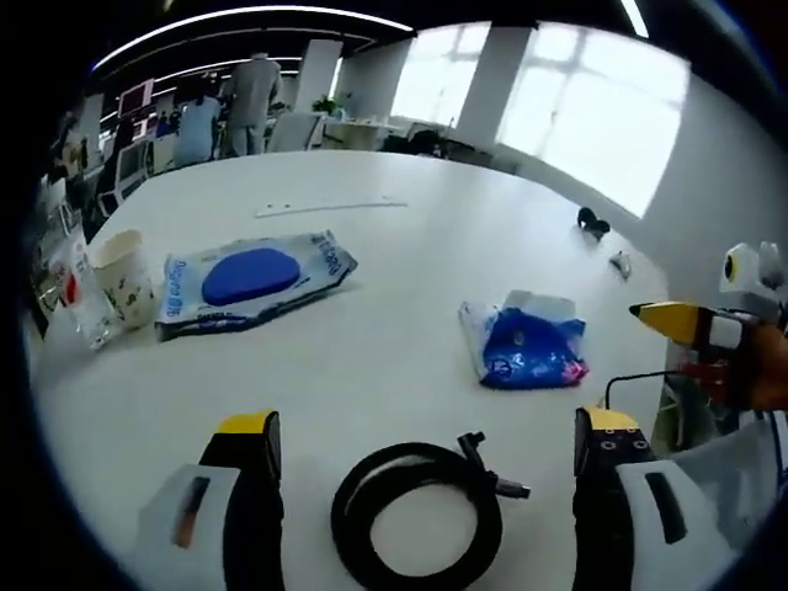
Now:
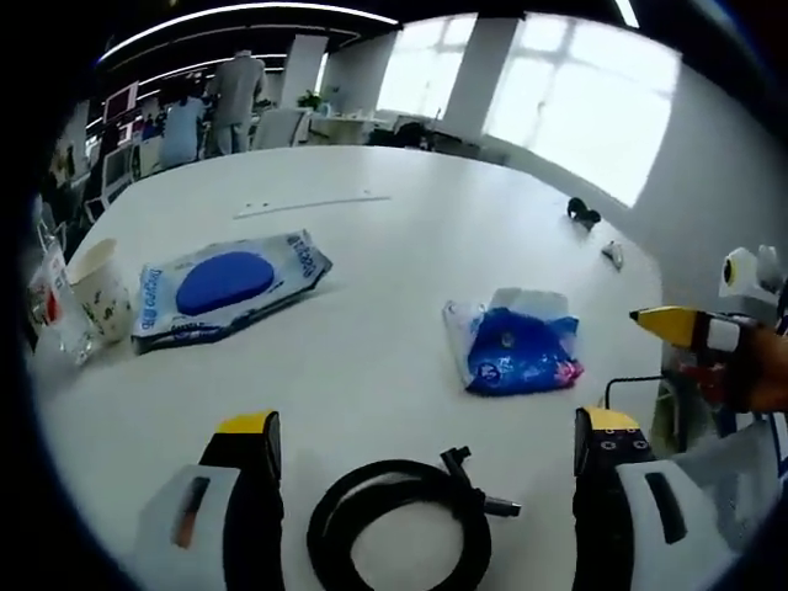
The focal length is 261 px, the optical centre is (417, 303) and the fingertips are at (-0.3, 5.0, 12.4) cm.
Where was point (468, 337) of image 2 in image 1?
[483, 334]
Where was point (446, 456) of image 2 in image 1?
[462, 439]
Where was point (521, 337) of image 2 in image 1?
[531, 337]
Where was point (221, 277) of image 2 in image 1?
[247, 271]
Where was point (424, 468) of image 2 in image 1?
[440, 451]
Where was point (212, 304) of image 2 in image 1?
[239, 296]
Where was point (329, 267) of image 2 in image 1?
[354, 267]
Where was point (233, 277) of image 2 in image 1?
[259, 272]
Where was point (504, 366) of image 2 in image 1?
[515, 362]
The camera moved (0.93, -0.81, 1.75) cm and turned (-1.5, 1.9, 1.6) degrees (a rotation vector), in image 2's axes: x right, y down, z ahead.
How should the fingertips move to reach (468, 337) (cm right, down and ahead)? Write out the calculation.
Match in image 1: (483, 334)
Lens distortion: small
Corrected for the turn = (483, 334) rotated by (1.5, -1.9, -1.6) degrees = (474, 325)
Shift in y = 325 - 337 = -12 px
Pixels from centre = 325 - 303 = 22 px
Depth = (focal length * move down - pixels from centre * move ahead) / shift = (261 * (-0.81) - 22 * 1.75) / (-12) = (-211.41 - 38.5) / (-12) = -249.91 / (-12) = 20.8 cm
Right of the camera = (x - centre x) * depth / focal length = (468 - 417) * 20.8 / 261 = 4.1 cm
Down from the camera = (y - centre y) * depth / focal length = (337 - 303) * 20.8 / 261 = 2.7 cm
Offset = (right, down, depth) - fingertips = (4.1, 2.7, 20.8) - (-0.3, 5.0, 12.4) = (4.4, -2.3, 8.4) cm
If I closed now, would that point be between the fingertips? no
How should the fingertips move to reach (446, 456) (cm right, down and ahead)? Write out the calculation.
Match in image 1: (462, 439)
Lens distortion: too large to triangulate
Depth by eye: about 14.1 cm
Right of the camera: about 1.8 cm
Down from the camera: about 9.5 cm
Offset = (right, down, depth) - fingertips = (1.8, 9.5, 14.1) - (-0.3, 5.0, 12.4) = (2.1, 4.5, 1.7) cm
If I closed now, would that point be between the fingertips? no
